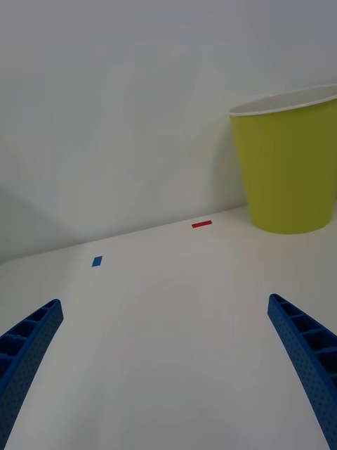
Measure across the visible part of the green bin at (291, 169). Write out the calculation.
Actual size ≈ 28.4 cm
Edge pixels: (281, 95), (304, 232)
Size in the image = sqrt((304 - 281)^2 + (232 - 95)^2) = 139 px
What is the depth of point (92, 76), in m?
0.530
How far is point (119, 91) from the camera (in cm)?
54.5
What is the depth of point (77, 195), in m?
0.642
